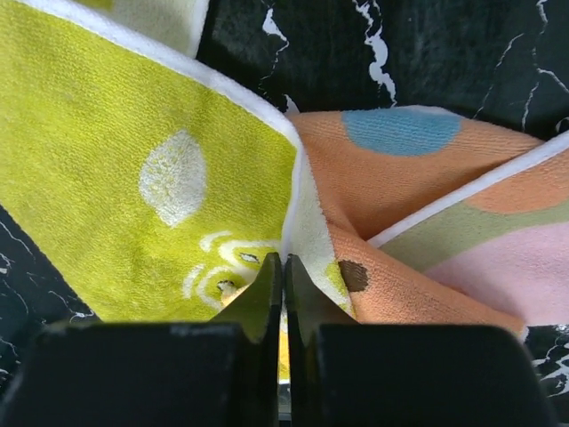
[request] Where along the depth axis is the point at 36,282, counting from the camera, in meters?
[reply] About 0.237 m from the camera.
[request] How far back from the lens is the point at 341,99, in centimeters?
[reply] Approximately 14.3 cm.
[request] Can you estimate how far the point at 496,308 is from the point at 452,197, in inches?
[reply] Approximately 2.8 in.
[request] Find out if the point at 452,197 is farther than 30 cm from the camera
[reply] No
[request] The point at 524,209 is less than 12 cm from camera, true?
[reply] No
